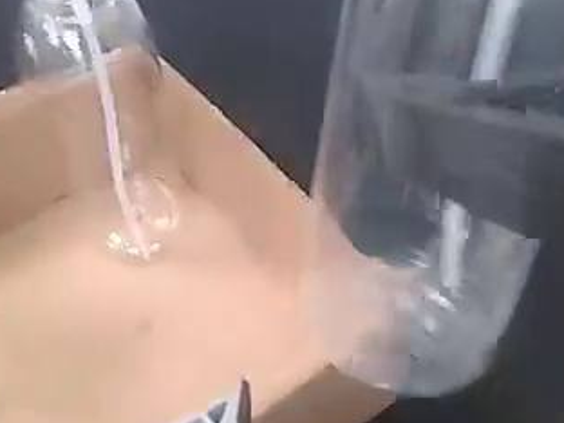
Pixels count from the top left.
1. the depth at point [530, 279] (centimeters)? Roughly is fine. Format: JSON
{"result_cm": 31}
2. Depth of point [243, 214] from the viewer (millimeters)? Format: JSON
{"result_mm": 317}
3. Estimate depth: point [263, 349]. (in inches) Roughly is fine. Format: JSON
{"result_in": 12}
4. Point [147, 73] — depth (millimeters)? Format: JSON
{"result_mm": 298}
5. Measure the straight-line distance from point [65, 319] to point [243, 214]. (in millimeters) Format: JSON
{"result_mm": 76}
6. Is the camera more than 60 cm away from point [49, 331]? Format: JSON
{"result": false}
